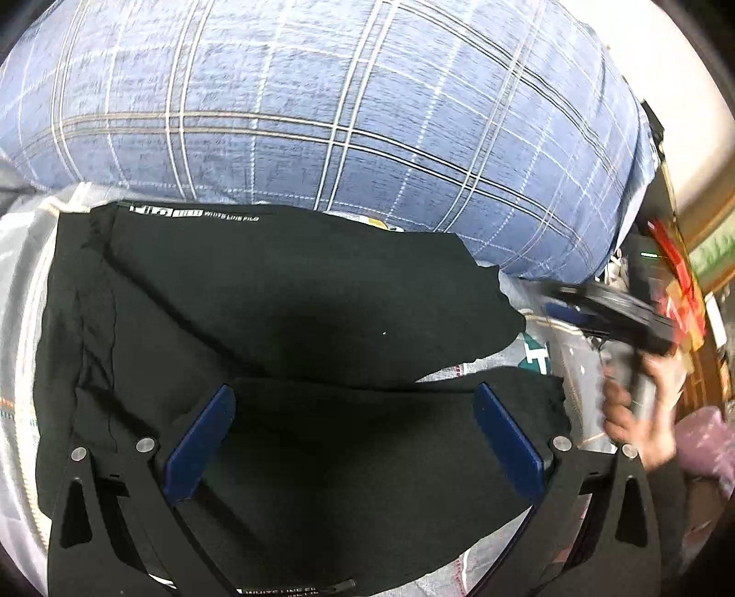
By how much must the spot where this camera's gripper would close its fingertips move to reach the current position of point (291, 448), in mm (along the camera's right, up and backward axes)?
(-37, -53, -17)

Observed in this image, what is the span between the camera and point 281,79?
180mm

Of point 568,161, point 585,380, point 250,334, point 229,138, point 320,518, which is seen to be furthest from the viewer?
point 585,380

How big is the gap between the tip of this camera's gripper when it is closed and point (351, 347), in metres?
0.071

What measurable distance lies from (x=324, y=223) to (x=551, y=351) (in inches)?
13.84

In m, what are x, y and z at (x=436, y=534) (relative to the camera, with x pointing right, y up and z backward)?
(0.059, -0.168, -0.144)

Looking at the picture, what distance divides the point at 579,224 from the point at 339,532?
0.532 metres

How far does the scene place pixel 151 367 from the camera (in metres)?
0.130

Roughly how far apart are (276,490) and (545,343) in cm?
37.5

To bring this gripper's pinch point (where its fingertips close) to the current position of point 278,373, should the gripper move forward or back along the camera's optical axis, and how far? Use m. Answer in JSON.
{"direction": "forward", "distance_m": 0.043}

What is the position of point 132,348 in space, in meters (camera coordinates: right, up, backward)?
(-0.134, -0.029, -0.130)

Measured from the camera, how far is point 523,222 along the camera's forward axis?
0.334 metres

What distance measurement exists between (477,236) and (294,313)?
0.901 ft

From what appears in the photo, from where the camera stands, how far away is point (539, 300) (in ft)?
1.327

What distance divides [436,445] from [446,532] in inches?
2.88

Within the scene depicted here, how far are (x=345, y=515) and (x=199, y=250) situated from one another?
0.720 ft

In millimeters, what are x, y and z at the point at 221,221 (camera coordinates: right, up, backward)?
(-123, 73, -233)

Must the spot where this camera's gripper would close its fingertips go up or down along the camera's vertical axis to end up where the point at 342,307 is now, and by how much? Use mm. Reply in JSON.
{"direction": "up", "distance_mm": 29}

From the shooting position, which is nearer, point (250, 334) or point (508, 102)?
point (250, 334)

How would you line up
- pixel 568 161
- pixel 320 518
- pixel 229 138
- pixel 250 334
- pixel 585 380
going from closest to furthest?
pixel 320 518
pixel 250 334
pixel 229 138
pixel 568 161
pixel 585 380

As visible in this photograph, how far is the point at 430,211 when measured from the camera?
12.27 inches

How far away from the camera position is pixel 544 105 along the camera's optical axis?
0.220 m

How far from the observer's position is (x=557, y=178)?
0.291m

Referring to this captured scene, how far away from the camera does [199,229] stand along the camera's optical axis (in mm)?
217

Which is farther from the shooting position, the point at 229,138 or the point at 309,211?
the point at 309,211

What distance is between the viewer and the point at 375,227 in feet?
0.981

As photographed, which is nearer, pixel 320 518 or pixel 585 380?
pixel 320 518
